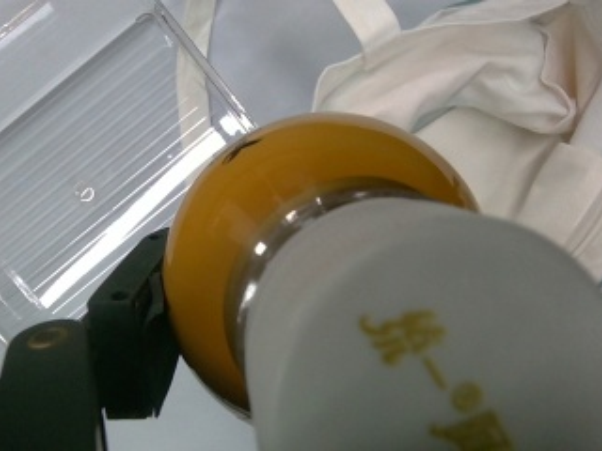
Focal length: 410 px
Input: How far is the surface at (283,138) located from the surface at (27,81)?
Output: Approximately 29.9 cm.
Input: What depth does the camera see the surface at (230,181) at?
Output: Approximately 8.9 cm.
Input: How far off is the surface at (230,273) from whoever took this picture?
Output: Approximately 8.6 cm.
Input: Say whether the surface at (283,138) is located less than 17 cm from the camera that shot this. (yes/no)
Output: Yes.
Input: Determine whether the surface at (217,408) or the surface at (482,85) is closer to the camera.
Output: The surface at (482,85).
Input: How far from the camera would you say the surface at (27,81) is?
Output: Approximately 29.3 cm.
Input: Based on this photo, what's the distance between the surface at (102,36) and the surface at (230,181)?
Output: Approximately 27.9 cm.
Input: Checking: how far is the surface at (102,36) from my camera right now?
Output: Approximately 29.6 cm.
